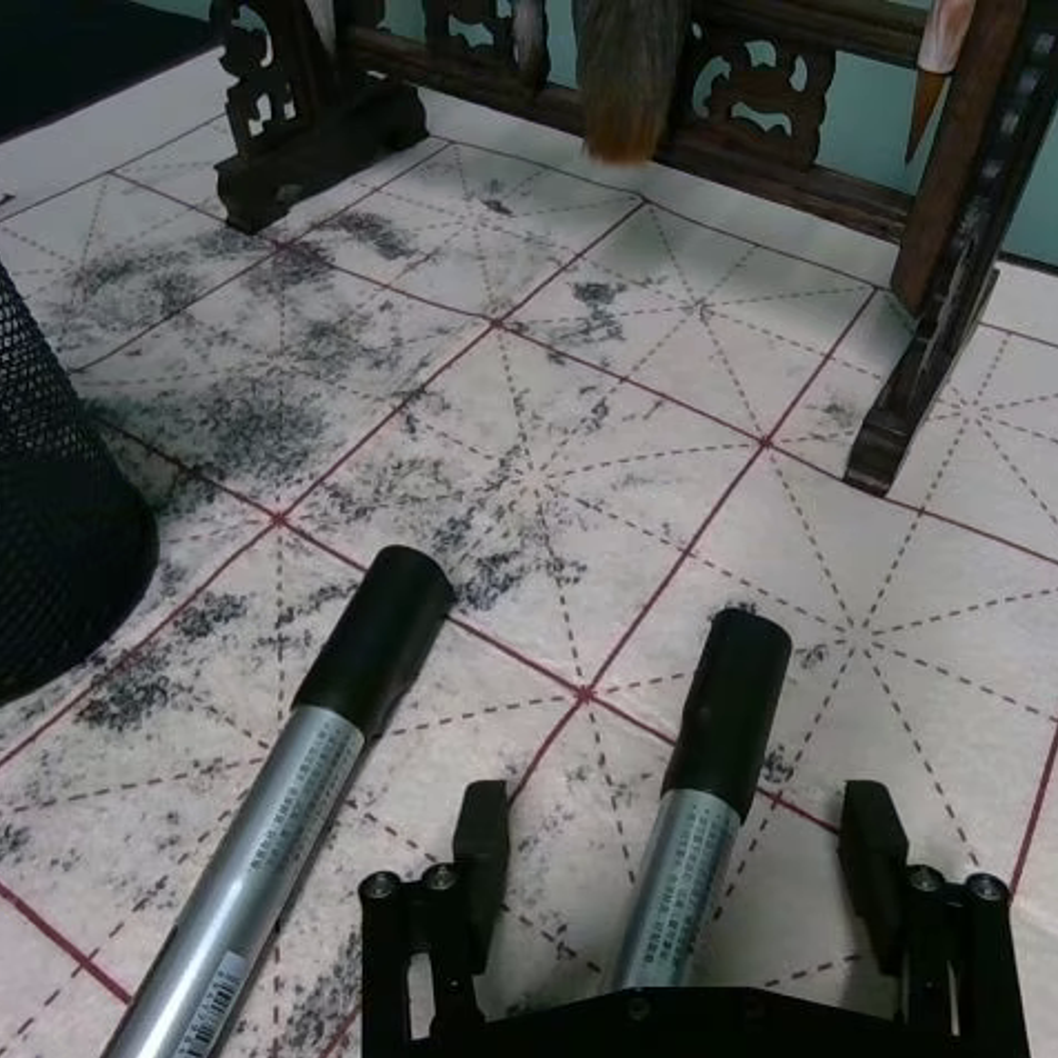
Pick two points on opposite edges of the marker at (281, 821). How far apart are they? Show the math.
Actual size ~ 1.6 cm
Endpoints: (245, 802), (316, 840)
Apparent size = sqrt((316 - 245)**2 + (840 - 802)**2) = 81 px
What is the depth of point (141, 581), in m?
0.224
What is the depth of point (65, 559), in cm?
19.8
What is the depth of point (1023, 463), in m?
0.265
